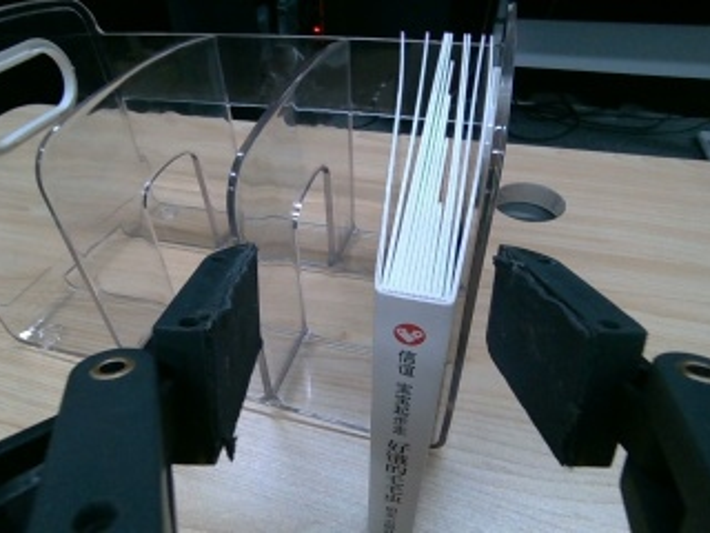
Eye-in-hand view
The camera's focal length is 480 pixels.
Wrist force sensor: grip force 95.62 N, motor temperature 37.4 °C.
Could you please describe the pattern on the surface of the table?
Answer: The table has a light wood-grain pattern.
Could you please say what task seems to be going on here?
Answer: The gripper seems to be either taking a book from a clear organiser or putting it in.
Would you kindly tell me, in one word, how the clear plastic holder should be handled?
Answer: Carefully
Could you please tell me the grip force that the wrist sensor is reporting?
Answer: The grip force is 95.62 N.
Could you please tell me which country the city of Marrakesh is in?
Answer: Morocco
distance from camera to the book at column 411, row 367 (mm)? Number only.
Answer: 110
